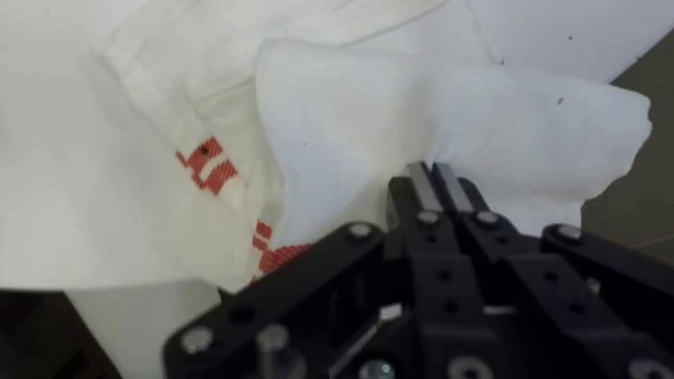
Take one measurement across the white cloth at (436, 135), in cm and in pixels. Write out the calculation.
Actual size ≈ 14.0 cm
Edge pixels: (270, 143), (649, 126)
Size in pixels = √((649 - 270)² + (143 - 126)²) = 379 px
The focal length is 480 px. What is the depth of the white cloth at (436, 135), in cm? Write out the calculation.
Depth = focal length × actual size / size in pixels = 480 × 14.0 / 379 = 17.7 cm
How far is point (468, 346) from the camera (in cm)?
7.7
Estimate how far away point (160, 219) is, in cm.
27.4
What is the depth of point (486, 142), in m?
0.172
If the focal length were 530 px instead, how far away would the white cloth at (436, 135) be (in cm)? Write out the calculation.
Depth = focal length × actual size / size in pixels = 530 × 14.0 / 379 = 19.6 cm
